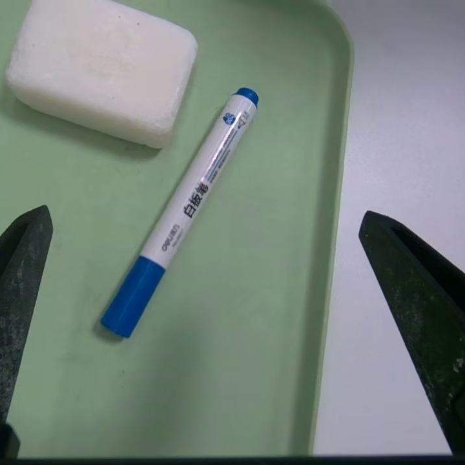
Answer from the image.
Measured along its longest side, the blue cap at (135, 292) is about 4cm.
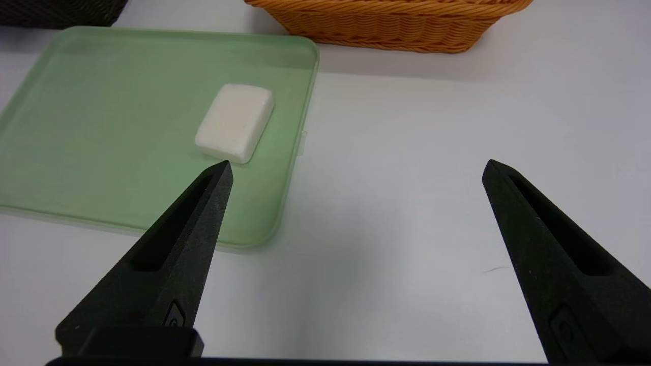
Measured along its longest side, the white sponge-like block is about 9cm.
